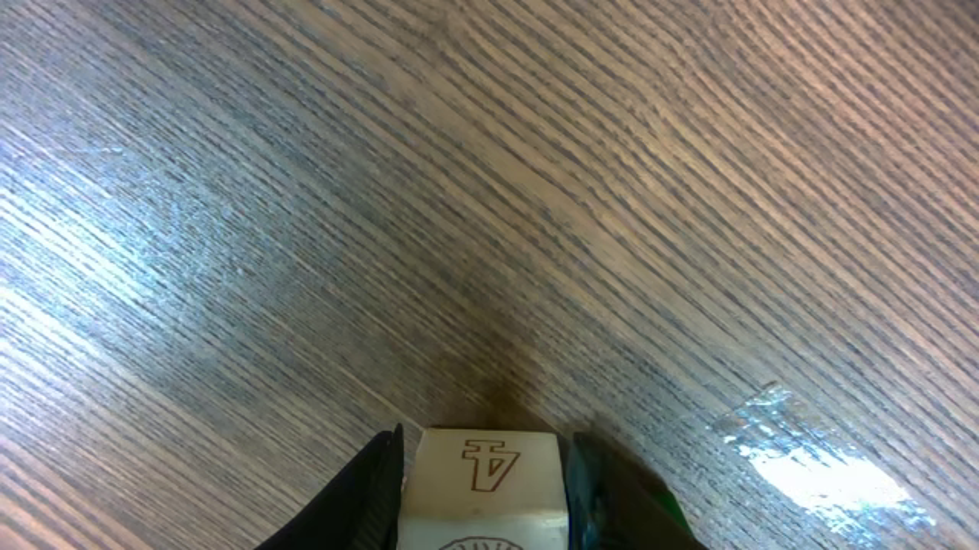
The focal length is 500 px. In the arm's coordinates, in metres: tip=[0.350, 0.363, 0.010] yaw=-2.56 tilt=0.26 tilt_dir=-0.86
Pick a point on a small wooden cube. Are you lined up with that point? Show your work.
Small wooden cube: pixel (484, 501)
Where the gripper would land: (483, 455)
Offset right in the image ≈ 0.000 m
Offset up in the image ≈ -0.005 m
Image right, in the arm's axes = (cos(yaw), sin(yaw)) = (cos(-2.56), sin(-2.56)) = (-0.836, -0.549)
Image up, in the arm's axes = (-sin(yaw), cos(yaw)) = (0.549, -0.836)
Move = offset right × image right + offset up × image up = 0.000 × (-0.836, -0.549) + (-0.005) × (0.549, -0.836) = (-0.003, 0.004) m
Target = tip + move = (0.350, 0.363) + (-0.003, 0.004) = (0.347, 0.367) m
Length of the move = √((-0.003)² + 0.004²) = 0.005 m
Lined up (within 0.02 m)? 0.005 < 0.02, so yes
